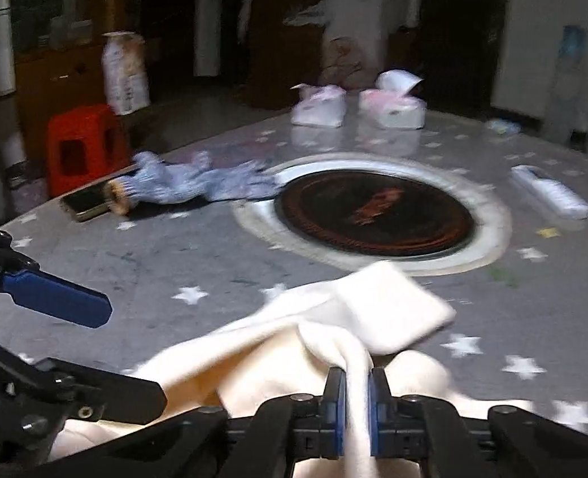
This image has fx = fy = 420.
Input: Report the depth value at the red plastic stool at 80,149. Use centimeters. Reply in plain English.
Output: 180.9 cm from the camera.
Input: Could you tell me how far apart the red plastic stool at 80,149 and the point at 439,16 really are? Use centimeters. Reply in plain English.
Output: Around 403.9 cm, point to point.
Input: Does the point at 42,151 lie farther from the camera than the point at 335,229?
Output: yes
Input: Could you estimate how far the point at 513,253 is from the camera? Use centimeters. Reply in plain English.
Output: The depth is 38.2 cm.
